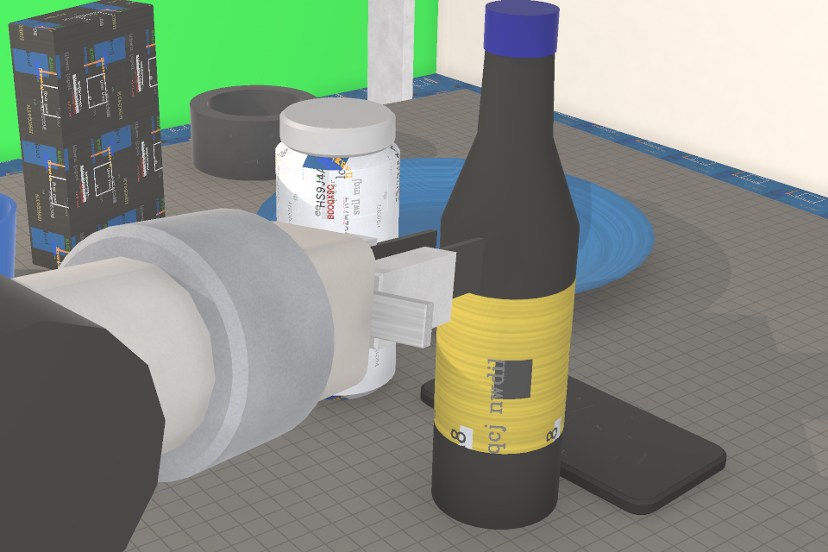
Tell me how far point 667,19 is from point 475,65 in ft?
2.70

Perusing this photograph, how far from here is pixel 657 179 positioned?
1034mm

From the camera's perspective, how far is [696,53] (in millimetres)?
3623

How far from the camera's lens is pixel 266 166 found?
1007mm

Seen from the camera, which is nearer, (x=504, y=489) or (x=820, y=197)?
(x=504, y=489)

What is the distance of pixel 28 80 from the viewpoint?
2.608ft

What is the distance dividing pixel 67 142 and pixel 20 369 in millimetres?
567

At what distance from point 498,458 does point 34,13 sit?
3.15 m

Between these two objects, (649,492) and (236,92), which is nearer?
(649,492)

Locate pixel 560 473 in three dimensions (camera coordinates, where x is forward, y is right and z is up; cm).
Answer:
(62.9, 7.1, -9.6)

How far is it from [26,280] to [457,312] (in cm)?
26.5

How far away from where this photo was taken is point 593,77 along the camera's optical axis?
3.93m

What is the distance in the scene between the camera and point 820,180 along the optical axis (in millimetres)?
3422

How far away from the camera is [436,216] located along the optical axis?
93.6 cm

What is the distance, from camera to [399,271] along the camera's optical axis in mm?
437

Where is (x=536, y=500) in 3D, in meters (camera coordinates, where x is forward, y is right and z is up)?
(0.589, 0.055, -0.102)

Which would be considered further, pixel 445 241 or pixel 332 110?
pixel 332 110
